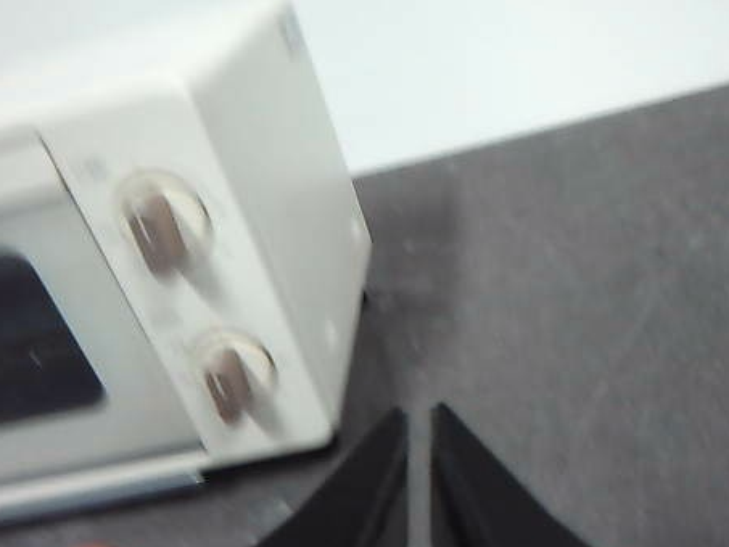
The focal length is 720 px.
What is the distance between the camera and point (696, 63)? 67.8 cm
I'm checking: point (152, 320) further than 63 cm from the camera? no
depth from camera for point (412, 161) 74.6 cm
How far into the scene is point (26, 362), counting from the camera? 34.8 cm
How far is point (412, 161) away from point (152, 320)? 46.6 cm
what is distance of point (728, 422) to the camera 32.0 cm
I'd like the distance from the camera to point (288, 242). 34.0 cm
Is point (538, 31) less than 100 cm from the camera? yes
